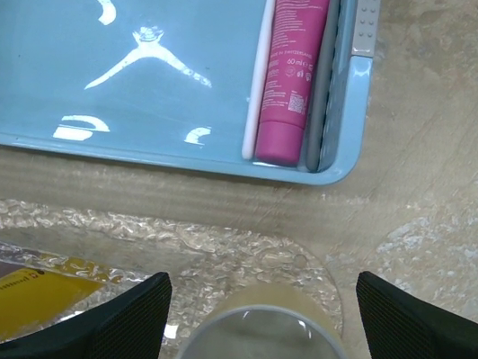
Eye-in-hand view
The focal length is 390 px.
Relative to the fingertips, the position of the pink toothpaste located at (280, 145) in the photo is higher.
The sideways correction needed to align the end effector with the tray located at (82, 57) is 13.2 cm to the left.
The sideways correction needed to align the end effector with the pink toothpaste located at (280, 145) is 1.0 cm to the right.
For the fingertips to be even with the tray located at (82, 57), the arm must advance 18.6 cm.
